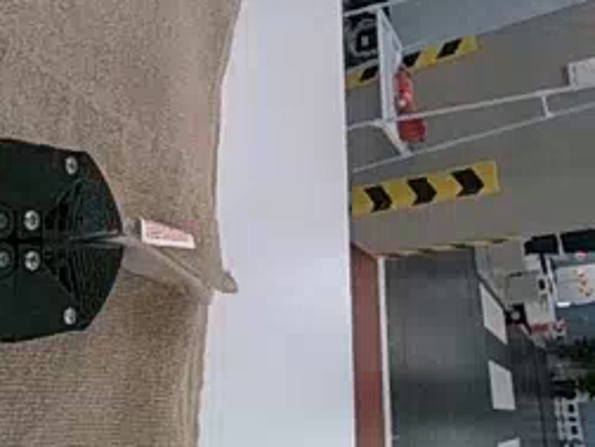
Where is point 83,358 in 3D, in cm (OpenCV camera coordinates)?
(-8.8, 5.6, 20.9)

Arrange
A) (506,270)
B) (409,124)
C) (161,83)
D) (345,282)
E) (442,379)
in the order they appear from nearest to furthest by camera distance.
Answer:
(161,83)
(345,282)
(409,124)
(442,379)
(506,270)

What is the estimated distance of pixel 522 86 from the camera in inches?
81.91

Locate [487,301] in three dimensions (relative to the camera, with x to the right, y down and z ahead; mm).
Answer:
(2503, 1030, 6739)

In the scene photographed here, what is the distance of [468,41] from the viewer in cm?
226.9

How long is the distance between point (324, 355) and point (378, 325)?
8.565 ft

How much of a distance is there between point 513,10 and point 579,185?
31.37 inches

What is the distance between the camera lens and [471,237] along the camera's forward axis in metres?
2.632

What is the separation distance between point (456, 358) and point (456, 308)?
533mm

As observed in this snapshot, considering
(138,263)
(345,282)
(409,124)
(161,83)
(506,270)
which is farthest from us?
(506,270)

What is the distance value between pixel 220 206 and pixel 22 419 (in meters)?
0.177

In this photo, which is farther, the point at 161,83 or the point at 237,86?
the point at 237,86

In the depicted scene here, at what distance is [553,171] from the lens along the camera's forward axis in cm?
194.6

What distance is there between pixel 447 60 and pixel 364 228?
0.847m

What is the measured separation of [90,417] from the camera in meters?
0.205

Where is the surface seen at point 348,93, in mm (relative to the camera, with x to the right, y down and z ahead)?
(243, -622, 2479)

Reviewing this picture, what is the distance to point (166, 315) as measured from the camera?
24.5cm

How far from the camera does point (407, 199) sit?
219.9 centimetres

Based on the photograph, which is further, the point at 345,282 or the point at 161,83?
the point at 345,282

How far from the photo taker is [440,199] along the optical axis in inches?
84.95

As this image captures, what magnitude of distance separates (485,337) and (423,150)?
15.429ft

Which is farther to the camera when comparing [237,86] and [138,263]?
[237,86]

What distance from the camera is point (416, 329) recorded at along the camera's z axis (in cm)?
364.8
